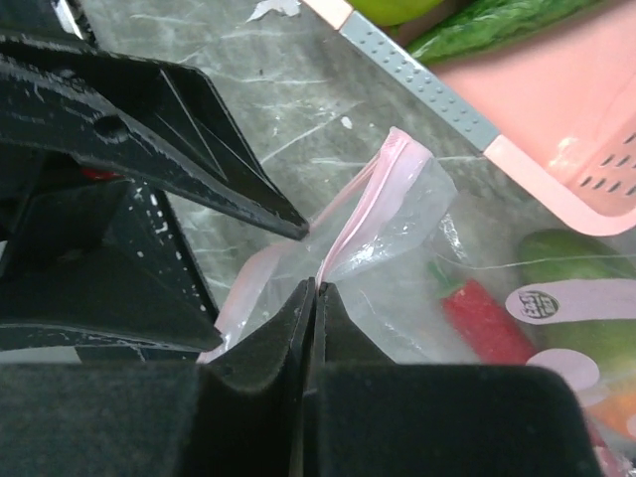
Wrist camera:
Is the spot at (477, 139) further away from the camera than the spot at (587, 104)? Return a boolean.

False

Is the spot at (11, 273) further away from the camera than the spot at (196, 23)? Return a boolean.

False

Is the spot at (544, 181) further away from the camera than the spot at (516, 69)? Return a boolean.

False

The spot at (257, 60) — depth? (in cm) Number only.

27.3

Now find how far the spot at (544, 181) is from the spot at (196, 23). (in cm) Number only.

23.2

